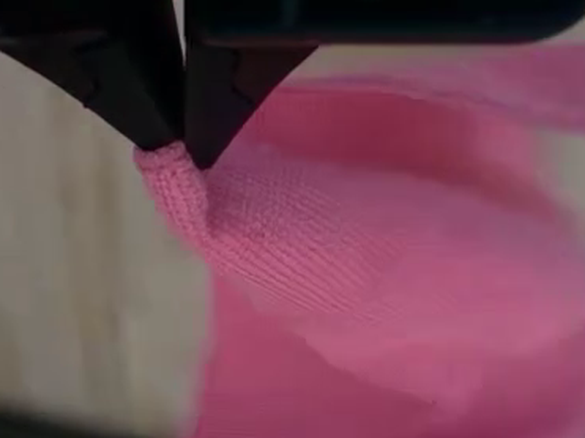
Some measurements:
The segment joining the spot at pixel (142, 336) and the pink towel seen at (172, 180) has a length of 378 mm.
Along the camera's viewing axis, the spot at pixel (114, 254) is 410 mm out.
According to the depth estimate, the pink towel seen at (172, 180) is 100 mm from the camera.
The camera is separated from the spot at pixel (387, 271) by 157 mm.
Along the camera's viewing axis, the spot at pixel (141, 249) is 404 mm out.
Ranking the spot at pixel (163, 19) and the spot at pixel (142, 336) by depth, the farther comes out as the spot at pixel (142, 336).
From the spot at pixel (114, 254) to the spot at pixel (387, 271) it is 309 mm.
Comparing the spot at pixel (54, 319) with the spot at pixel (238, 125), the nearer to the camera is the spot at pixel (238, 125).
